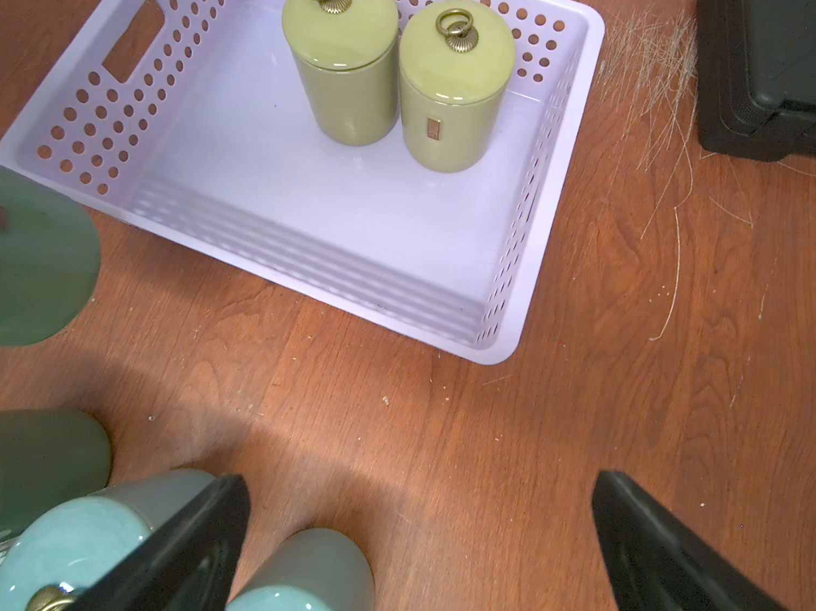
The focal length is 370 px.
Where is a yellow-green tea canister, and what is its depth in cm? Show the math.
Location: (456, 43)
Opposite edges: (400, 68), (500, 101)
Span in pixels = sqrt((500 - 400)^2 + (101 - 68)^2) = 105 px
Physical span: about 7.0 cm
Distance = focal length * physical span / span in pixels = 370 * 7.0 / 105 = 24.7 cm
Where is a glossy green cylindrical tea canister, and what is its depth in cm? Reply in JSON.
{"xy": [340, 11], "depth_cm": 24.0}
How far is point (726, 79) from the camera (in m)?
0.298
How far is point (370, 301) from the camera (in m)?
0.286
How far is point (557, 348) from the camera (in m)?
0.282
